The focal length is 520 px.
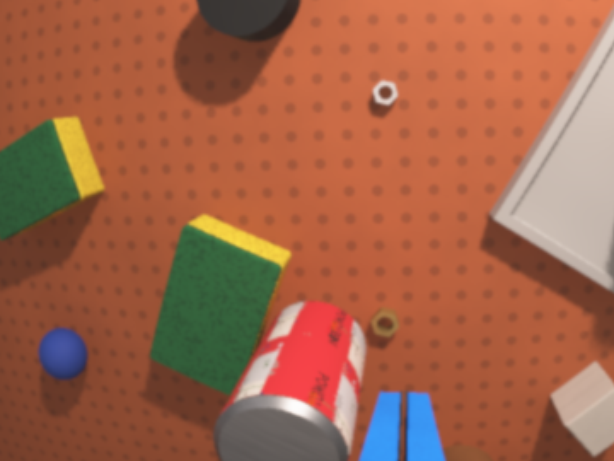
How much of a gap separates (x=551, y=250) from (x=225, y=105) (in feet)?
0.720

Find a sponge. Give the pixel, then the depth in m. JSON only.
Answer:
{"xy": [217, 303], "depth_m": 0.313}

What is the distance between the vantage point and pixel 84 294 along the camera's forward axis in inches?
14.64

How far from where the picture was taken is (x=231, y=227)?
0.330 meters

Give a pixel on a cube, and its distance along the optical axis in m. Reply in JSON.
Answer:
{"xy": [594, 408], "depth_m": 0.279}

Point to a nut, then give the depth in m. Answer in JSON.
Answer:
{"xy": [384, 328], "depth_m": 0.329}

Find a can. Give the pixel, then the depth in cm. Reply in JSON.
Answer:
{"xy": [295, 405], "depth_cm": 22.1}

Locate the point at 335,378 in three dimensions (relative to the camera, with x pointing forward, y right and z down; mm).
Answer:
(255, 13, 75)

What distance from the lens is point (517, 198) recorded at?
281 millimetres

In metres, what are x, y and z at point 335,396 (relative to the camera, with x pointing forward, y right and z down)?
(0.241, 0.012, 0.080)

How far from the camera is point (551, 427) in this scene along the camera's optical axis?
0.331 meters

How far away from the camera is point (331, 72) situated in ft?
0.980

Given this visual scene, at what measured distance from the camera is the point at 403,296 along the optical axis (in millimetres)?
325

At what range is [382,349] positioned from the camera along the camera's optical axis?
33.7 cm

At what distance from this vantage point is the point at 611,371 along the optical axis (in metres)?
0.312
